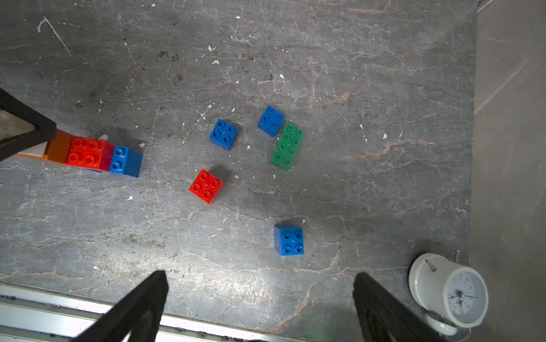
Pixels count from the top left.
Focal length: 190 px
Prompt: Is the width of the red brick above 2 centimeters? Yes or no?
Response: Yes

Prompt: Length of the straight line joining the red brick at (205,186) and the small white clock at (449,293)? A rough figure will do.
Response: Around 36 centimeters, point to point.

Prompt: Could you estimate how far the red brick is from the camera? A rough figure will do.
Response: It's 25 centimeters away.

